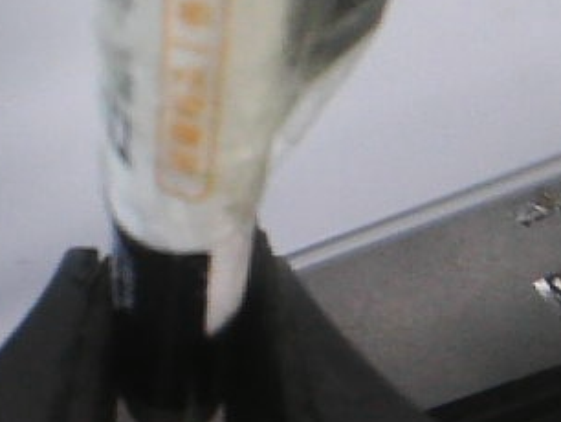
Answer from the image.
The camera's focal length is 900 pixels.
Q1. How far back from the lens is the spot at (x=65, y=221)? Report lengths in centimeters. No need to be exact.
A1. 28cm

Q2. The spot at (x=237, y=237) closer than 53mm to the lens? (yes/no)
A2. no

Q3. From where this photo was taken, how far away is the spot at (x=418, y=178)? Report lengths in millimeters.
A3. 342mm

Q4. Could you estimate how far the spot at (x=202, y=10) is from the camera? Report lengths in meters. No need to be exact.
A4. 0.07m

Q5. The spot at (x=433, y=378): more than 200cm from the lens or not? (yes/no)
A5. no

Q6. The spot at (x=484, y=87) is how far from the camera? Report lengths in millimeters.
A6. 305mm

